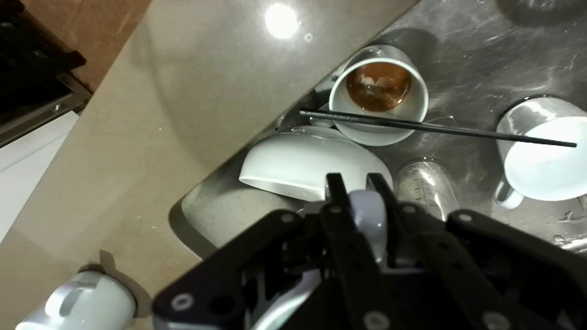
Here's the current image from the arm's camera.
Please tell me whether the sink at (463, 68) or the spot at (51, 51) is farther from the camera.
spot at (51, 51)
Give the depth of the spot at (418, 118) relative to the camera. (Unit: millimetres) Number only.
314
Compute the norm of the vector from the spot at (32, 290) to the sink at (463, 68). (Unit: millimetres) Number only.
589
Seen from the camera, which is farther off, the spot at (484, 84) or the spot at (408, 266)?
spot at (484, 84)
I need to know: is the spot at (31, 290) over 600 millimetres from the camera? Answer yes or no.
No.
